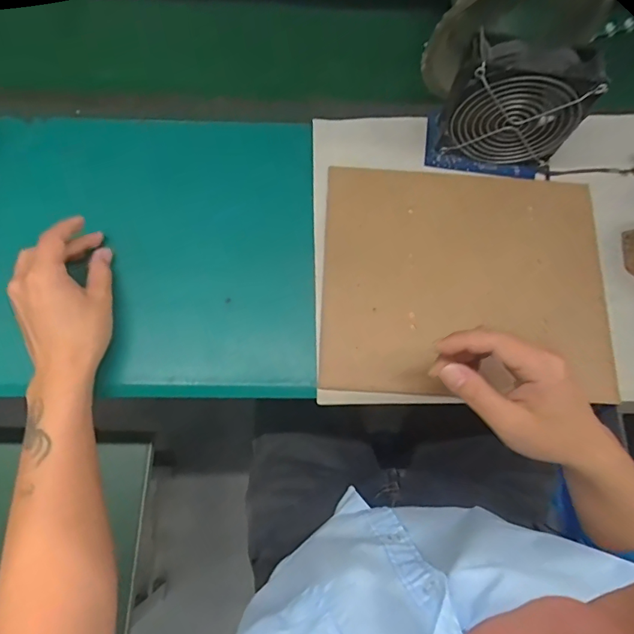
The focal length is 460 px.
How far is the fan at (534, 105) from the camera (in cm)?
44.3
